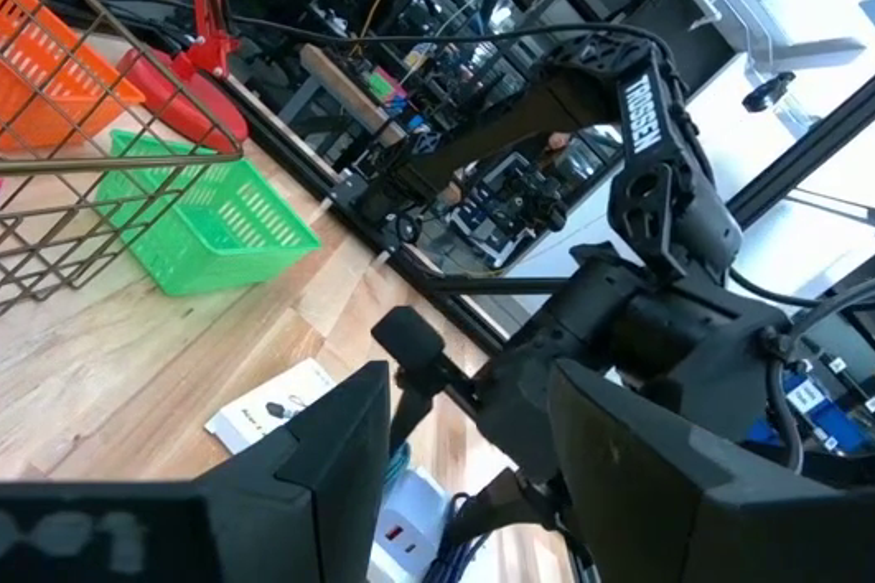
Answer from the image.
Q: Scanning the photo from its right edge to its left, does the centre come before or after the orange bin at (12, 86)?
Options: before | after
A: before
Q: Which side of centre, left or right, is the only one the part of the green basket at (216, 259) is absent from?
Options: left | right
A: right
